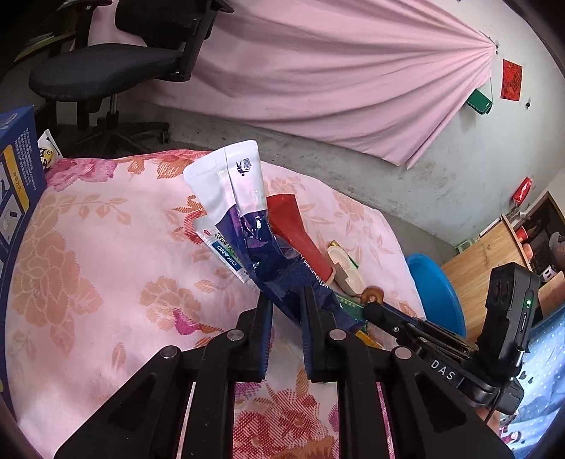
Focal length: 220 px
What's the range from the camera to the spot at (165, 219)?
146 mm

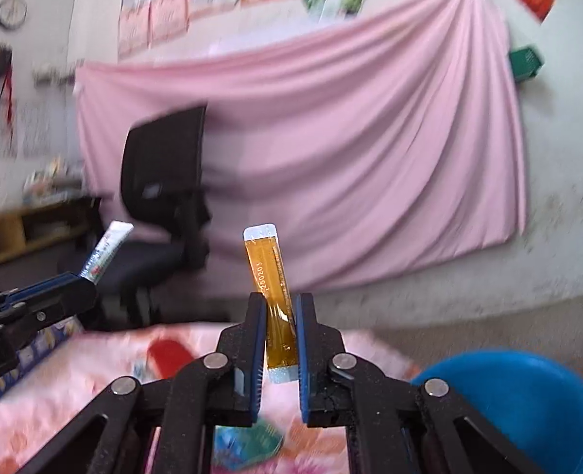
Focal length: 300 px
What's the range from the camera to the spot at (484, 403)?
324 mm

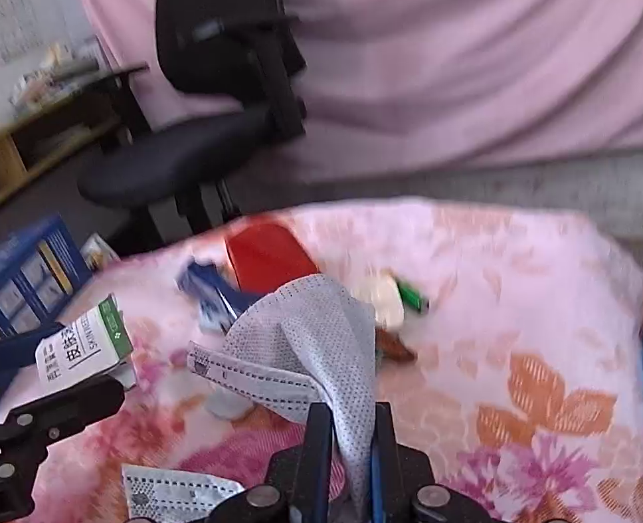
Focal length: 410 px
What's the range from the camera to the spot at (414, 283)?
268 mm

